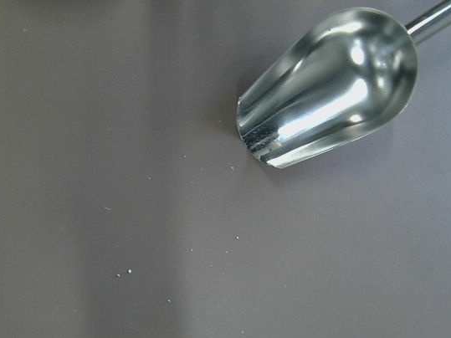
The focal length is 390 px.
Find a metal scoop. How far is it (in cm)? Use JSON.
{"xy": [327, 83], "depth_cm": 31.2}
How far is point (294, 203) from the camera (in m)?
0.348
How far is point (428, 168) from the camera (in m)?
0.345
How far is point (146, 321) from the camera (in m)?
0.355
